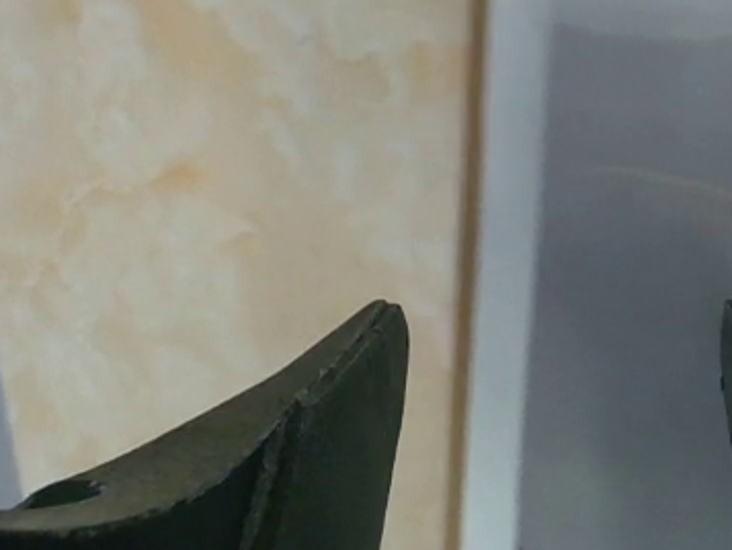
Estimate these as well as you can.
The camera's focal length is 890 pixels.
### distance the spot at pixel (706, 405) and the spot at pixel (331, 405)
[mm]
I get 81 millimeters.

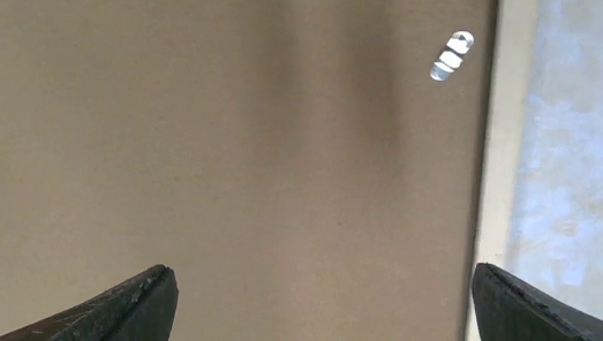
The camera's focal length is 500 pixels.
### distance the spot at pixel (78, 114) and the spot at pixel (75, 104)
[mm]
I get 5 millimeters.

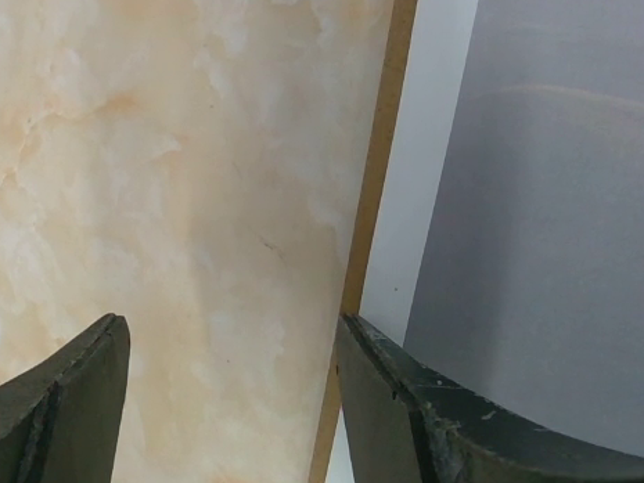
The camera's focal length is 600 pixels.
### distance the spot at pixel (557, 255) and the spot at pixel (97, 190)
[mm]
I get 138 millimeters.

